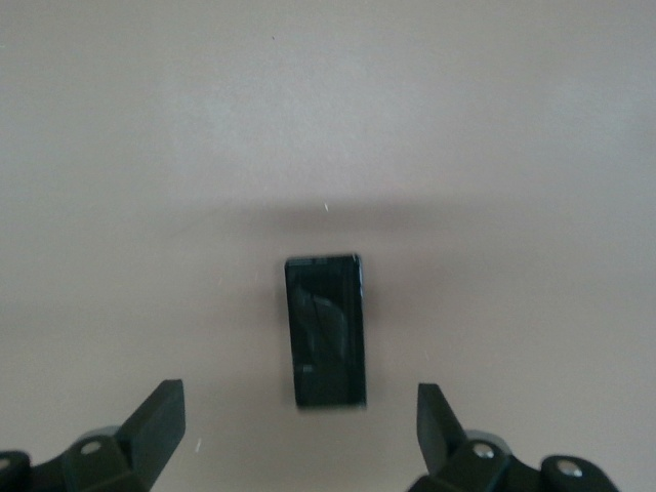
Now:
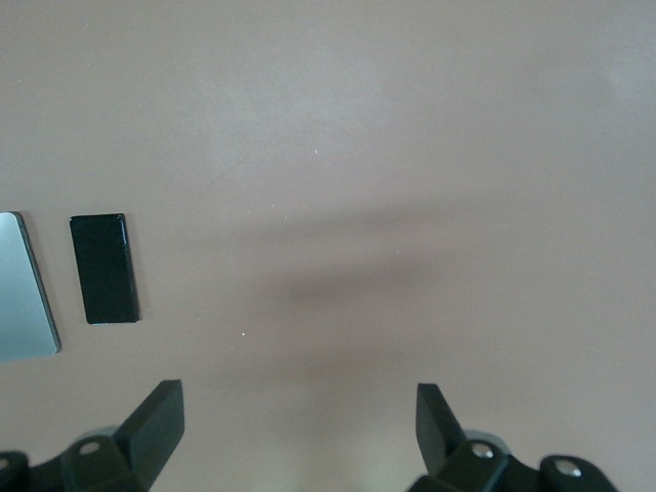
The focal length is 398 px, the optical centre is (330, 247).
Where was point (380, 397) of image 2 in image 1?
out of view
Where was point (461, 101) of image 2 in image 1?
[546, 158]
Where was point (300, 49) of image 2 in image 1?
[320, 57]
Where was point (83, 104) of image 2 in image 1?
out of view
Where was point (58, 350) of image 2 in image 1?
out of view
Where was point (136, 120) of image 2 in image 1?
[67, 134]
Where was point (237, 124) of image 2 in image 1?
[215, 156]
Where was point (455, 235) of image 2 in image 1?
[512, 343]
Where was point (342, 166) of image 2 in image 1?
[363, 232]
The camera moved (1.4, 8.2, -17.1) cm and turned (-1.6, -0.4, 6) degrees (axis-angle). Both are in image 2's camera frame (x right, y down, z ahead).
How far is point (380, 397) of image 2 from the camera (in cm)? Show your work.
Match in image 1: out of view, so can't triangulate
Depth by eye ≈ 61.7 cm
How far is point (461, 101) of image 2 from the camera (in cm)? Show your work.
Match in image 1: (546, 158)
Lens distortion: small
Corrected for the turn = (546, 158) rotated by (1.6, 0.4, -6) degrees = (540, 123)
Disparity in x = 540 − 461 = 79 px
Pixels from centre = 540 − 330 = 210 px
Depth = (focal length × move right − pixels from centre × move ahead) / disparity = (398 × 1.4 − 210 × (-17.1)) / 79 = (557.2 − (-3591)) / 79 = 4148.2 / 79 = 52.5 cm
